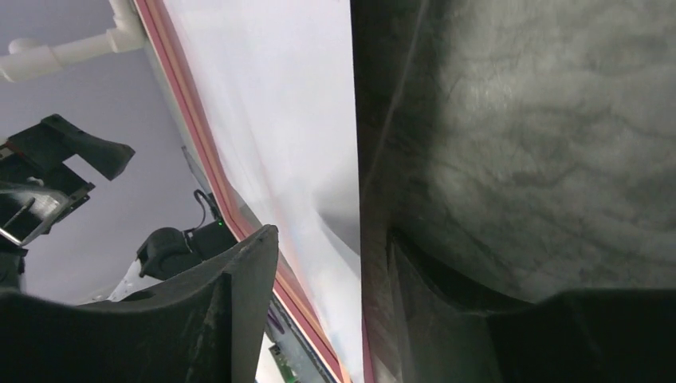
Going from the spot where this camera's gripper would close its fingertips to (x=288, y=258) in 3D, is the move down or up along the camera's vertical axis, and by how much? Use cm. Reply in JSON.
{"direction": "down", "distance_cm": 5.1}

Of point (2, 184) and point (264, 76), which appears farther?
point (2, 184)

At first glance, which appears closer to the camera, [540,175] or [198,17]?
[540,175]

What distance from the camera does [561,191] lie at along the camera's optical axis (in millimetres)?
79

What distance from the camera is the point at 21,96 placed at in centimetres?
59.5

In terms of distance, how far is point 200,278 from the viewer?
0.087 metres

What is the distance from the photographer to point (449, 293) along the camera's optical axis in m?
0.077

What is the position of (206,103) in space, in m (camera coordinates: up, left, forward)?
(0.095, 0.150, 0.377)

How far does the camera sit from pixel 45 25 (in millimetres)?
572

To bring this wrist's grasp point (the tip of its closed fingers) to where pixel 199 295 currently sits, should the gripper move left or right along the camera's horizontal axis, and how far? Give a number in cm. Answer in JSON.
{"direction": "left", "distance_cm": 2.5}

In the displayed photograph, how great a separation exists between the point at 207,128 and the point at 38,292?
724 millimetres

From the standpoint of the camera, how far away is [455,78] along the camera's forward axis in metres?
0.090

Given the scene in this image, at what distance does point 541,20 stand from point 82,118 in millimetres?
810

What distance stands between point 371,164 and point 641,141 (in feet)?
0.302

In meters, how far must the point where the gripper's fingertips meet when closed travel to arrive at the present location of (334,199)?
0.035

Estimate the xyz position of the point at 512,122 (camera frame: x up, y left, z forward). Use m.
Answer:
(0.016, -0.040, 0.082)

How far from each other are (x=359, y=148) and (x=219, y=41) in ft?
0.527

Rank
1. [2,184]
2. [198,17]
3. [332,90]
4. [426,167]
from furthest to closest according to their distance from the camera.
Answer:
[2,184] > [198,17] > [332,90] > [426,167]

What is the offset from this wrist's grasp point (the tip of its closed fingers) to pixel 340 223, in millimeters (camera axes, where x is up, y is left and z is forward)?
(1, -4, 37)

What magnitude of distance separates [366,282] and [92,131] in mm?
720

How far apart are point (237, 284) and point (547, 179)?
0.080 m

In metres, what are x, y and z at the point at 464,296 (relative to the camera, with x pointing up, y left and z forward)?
(-0.023, -0.026, 0.074)

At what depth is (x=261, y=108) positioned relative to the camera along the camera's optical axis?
22.5 cm

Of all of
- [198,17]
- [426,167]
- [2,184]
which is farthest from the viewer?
[2,184]

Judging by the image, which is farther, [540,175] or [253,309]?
[253,309]

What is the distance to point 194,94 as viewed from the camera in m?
0.402

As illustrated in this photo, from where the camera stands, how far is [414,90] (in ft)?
0.344
